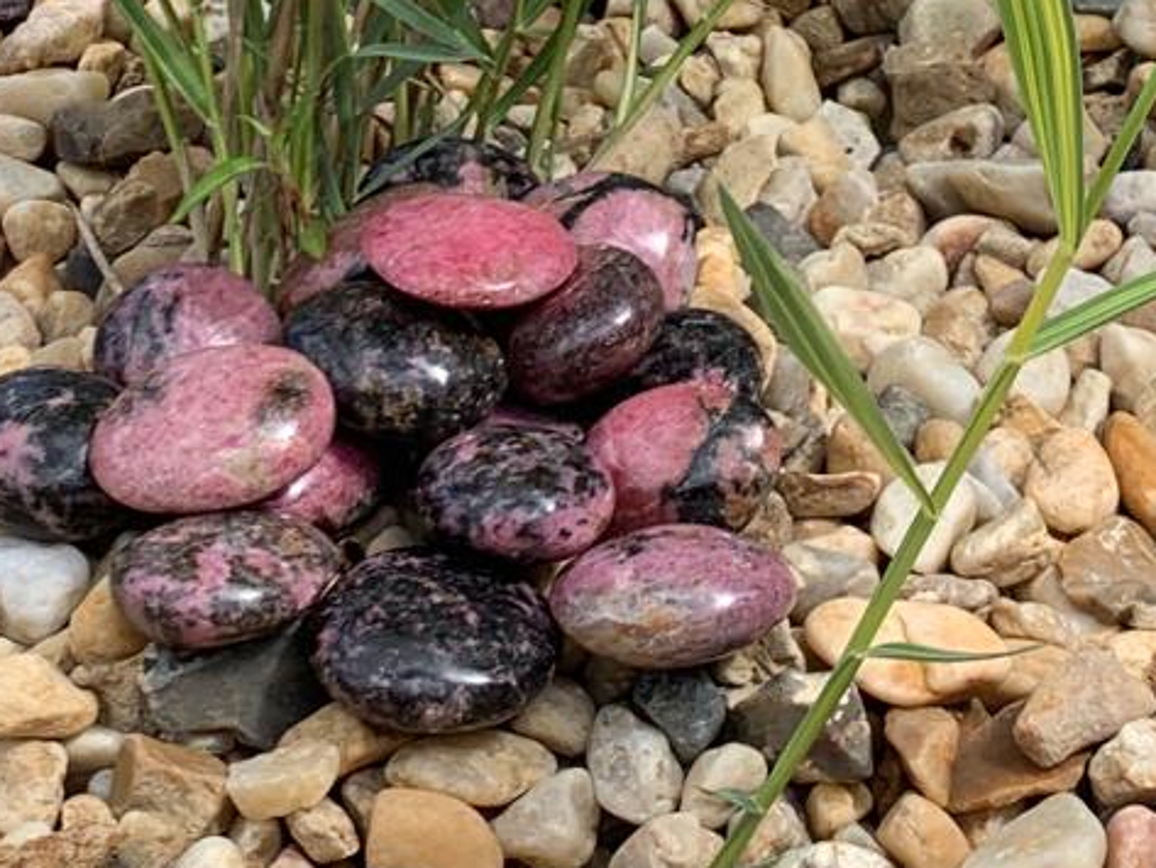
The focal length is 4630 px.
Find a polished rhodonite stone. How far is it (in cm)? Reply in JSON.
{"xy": [673, 595], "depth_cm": 108.9}
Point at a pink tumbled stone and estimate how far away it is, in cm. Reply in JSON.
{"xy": [213, 431], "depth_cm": 111.6}
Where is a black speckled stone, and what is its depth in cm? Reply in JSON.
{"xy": [433, 644], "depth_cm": 108.0}
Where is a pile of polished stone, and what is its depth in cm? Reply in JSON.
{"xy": [431, 434], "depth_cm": 113.8}
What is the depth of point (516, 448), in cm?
112.5
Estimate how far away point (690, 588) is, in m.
1.090
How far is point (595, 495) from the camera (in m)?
1.116
